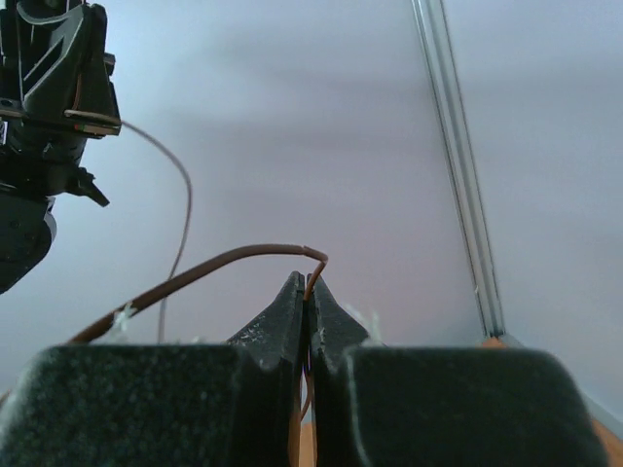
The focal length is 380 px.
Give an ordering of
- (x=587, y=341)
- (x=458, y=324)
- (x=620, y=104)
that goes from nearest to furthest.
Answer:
(x=620, y=104) → (x=587, y=341) → (x=458, y=324)

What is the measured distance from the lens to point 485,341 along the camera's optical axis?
0.73 meters

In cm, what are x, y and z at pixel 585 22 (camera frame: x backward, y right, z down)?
(-35.9, 26.5, -20.0)

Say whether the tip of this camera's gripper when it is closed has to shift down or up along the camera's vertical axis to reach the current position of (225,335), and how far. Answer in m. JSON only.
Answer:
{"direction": "down", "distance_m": 0.162}

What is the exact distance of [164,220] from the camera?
1.907 feet

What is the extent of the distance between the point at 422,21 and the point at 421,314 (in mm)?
504

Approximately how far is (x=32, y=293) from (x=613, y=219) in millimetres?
781

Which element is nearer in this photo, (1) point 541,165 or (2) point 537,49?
(2) point 537,49

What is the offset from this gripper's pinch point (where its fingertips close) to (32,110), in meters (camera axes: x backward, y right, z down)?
(-0.093, -0.172, -0.098)

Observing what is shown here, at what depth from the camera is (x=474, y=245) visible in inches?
27.12

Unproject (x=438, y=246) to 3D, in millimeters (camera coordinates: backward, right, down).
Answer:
(-687, 236, 28)

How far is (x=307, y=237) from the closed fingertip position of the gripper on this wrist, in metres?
0.48

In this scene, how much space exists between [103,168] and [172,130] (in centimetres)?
11.5

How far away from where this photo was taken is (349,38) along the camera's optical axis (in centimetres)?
56.2

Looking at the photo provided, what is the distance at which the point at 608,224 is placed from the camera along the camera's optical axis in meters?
0.42

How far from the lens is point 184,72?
0.53m

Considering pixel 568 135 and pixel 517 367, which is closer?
pixel 517 367

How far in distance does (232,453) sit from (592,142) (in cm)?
49.0

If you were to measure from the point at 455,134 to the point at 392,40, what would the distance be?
0.18 metres

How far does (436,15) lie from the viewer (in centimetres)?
56.6

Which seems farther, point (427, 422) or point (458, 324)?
point (458, 324)

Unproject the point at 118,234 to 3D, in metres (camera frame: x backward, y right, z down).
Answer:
(-0.575, -0.291, 0.006)

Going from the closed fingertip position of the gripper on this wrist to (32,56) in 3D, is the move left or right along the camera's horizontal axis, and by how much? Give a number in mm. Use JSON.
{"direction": "left", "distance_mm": 186}

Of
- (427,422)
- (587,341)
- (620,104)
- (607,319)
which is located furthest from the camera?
(587,341)

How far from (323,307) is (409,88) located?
57.3cm

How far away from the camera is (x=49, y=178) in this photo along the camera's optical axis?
0.31 meters

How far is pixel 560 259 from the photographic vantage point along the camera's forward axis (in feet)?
1.69
